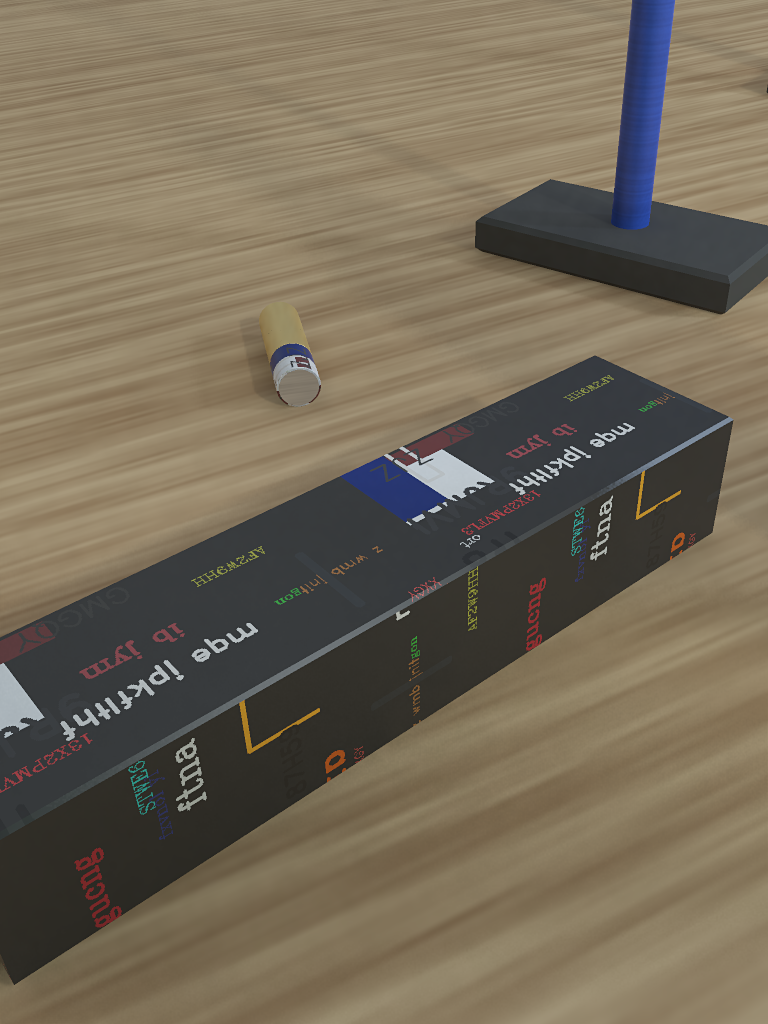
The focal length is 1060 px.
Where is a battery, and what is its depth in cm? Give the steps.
Pixel: (289, 355)
Edge pixels: (269, 360), (308, 347)
Apparent size = sqrt((308 - 269)^2 + (360 - 347)^2) = 41 px
Physical size: about 1.3 cm
Depth = focal length * physical size / apparent size = 1060 * 1.3 / 41 = 33.6 cm
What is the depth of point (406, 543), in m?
0.222
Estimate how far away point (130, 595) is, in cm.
21.2
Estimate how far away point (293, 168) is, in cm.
53.0
